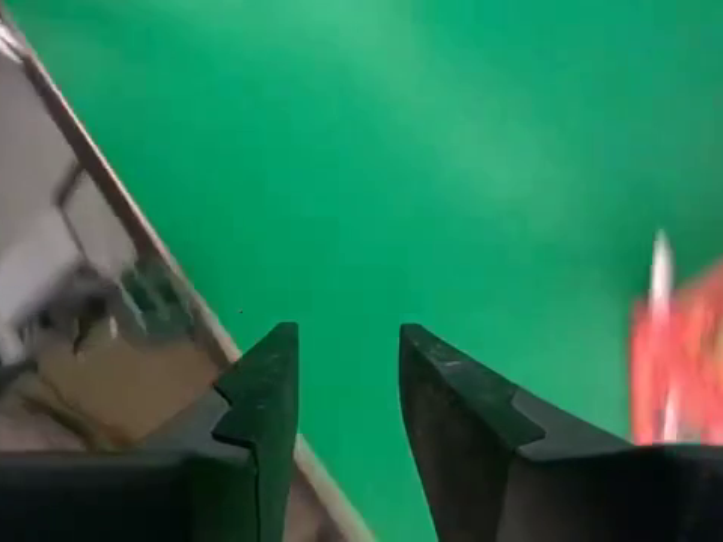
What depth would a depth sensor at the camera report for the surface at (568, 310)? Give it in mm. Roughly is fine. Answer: 249 millimeters.
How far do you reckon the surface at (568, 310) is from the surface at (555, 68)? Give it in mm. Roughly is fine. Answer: 116 millimeters.
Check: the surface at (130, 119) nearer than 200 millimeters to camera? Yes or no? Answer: No.
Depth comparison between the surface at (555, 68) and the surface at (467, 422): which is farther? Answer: The surface at (555, 68).
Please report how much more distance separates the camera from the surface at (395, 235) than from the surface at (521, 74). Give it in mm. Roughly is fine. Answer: 39 millimeters.
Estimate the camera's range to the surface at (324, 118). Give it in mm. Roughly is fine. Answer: 297 millimeters.
